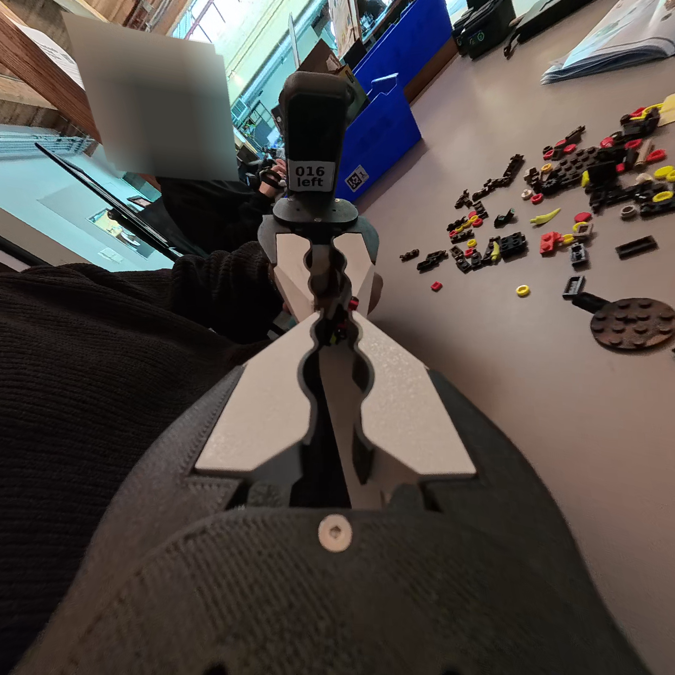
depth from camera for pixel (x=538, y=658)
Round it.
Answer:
~0.04 m.
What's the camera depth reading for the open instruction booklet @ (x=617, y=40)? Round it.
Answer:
~0.27 m.
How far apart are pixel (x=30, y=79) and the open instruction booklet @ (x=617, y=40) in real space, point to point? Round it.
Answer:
~2.24 m.
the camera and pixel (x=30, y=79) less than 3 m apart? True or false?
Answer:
True.
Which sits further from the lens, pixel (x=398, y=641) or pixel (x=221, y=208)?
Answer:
Pixel (x=221, y=208).
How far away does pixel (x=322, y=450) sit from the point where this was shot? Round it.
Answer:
~0.25 m.
